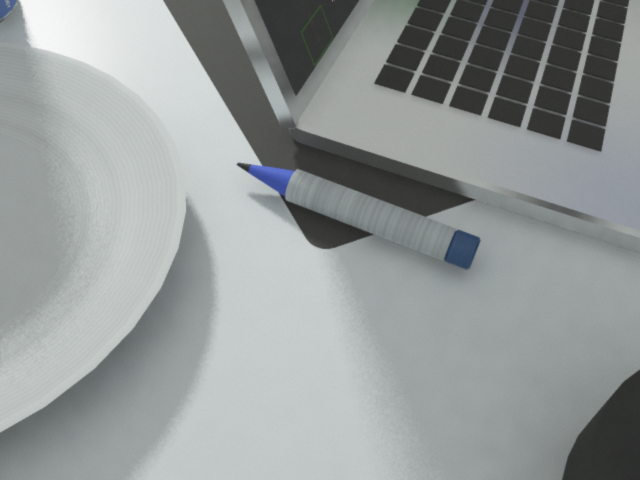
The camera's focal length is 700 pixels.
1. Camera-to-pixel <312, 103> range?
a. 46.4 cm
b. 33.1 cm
b
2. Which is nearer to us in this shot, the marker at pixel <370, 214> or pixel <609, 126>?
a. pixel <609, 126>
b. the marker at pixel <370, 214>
b
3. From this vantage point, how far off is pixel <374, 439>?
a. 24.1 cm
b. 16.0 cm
a
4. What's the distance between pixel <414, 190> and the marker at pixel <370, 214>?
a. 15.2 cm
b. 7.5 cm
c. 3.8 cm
c
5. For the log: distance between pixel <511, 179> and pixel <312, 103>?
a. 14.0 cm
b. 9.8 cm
b
